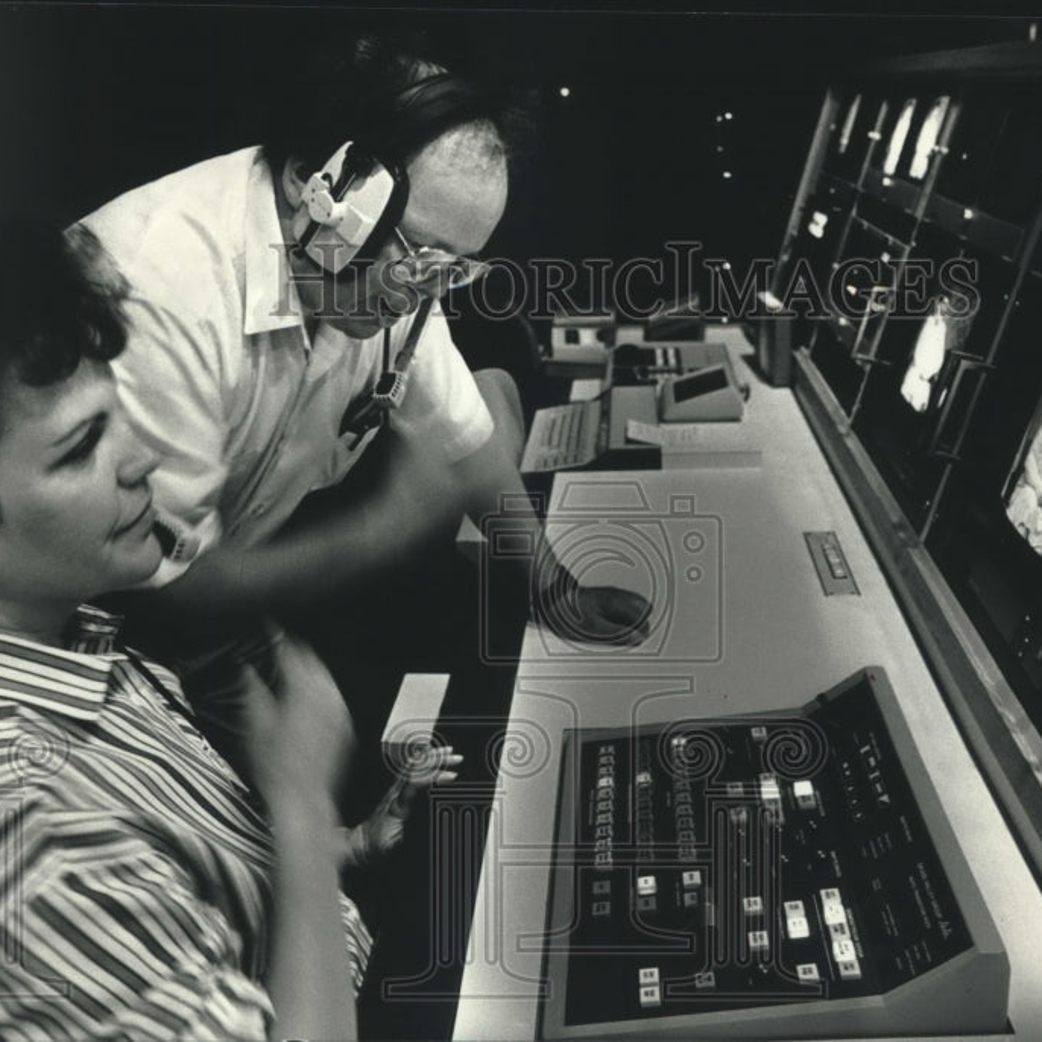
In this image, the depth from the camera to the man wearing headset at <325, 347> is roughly 121.4 cm.
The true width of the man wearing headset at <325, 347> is 40.6 cm.
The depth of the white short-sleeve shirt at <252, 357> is 117.9 cm.
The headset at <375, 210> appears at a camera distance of 117.4 cm.
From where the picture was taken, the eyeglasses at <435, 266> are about 123.5 cm away.
